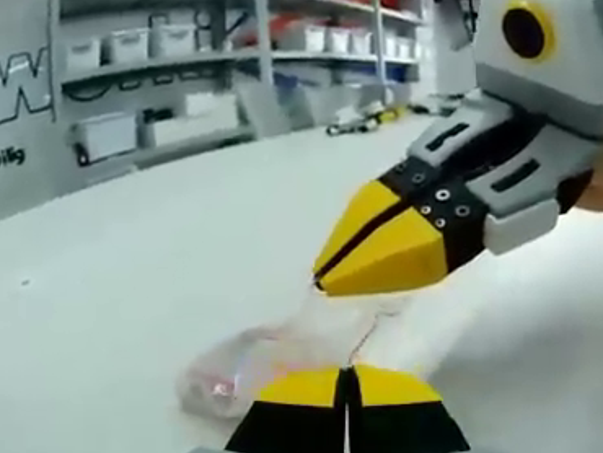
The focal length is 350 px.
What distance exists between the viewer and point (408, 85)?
4111 millimetres

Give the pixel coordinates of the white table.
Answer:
(46,315)

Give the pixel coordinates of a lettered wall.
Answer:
(15, 83)

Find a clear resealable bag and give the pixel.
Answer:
(238, 367)

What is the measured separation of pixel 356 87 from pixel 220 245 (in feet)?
10.268

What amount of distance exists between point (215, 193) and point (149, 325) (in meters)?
0.387

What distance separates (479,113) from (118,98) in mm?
2880

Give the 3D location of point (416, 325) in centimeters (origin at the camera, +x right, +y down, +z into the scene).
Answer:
(7.6, 6.7, 21.9)

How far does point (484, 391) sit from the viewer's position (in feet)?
0.501

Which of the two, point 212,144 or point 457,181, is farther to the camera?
point 212,144

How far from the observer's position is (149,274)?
13.27 inches

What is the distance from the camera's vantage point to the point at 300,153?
0.884 metres

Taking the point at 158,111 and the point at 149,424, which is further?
the point at 158,111

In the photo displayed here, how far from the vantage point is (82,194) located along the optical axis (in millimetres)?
830

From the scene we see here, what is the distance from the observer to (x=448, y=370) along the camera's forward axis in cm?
17.4

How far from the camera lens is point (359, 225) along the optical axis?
0.498ft

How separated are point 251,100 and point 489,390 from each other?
1.797 metres

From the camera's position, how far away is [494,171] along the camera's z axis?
0.446 ft

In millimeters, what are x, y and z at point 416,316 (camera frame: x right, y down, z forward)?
(79, 64, 227)

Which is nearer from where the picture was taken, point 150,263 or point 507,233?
point 507,233
